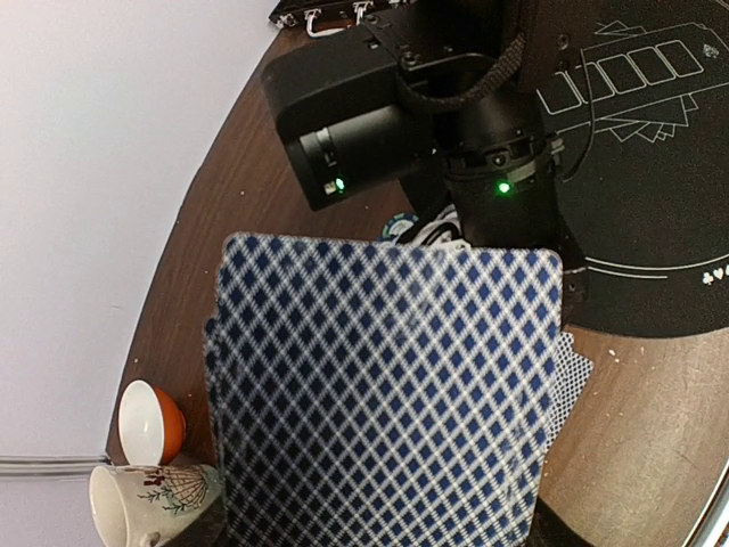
Q1. How much extra distance from the camera does the spot at pixel (636,316) have compared with the spot at pixel (404,276)?
[A] 0.374 m
[B] 0.174 m
[C] 0.081 m
[D] 0.802 m
A1. B

Q2. Report the depth value at the spot at pixel (679,348).
[A] 0.345 m
[B] 0.216 m
A2. B

Q3. Quick check: how far is the spot at pixel (636,316) from the spot at pixel (67,230)?
[A] 0.643 m
[B] 0.970 m
[C] 1.463 m
A3. A

Q4. What's the camera depth reading for the spot at pixel (67,230)?
[A] 0.406 m
[B] 0.221 m
A4. A

